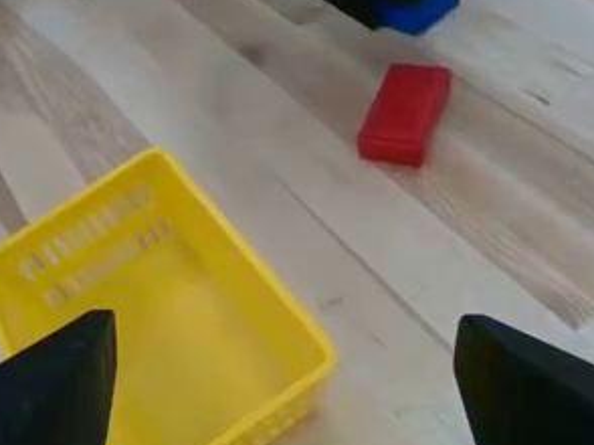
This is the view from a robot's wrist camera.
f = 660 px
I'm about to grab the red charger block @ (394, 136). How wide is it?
0.036 m
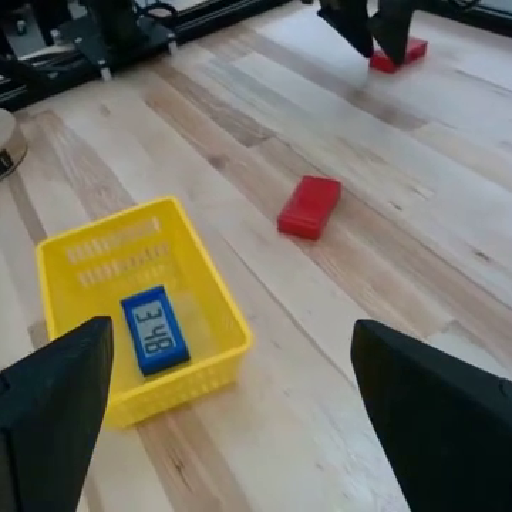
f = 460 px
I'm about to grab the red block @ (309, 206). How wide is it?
0.034 m
